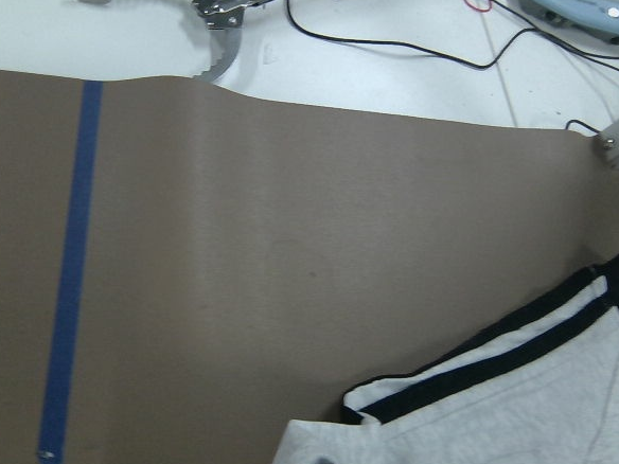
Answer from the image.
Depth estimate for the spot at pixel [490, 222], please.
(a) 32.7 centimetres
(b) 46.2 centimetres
a
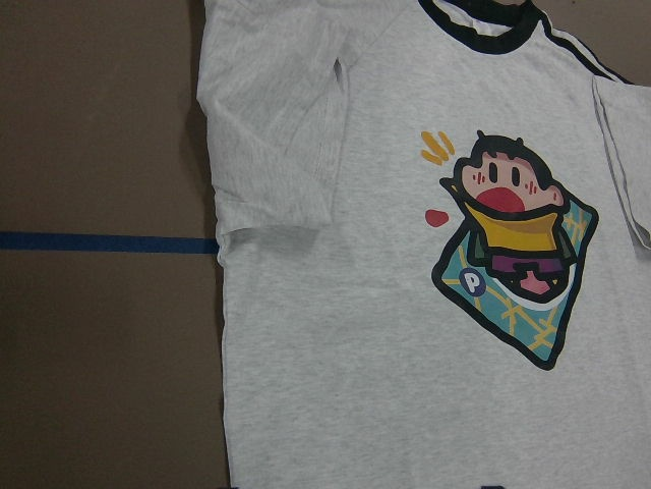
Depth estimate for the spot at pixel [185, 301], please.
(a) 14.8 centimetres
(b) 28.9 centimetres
b
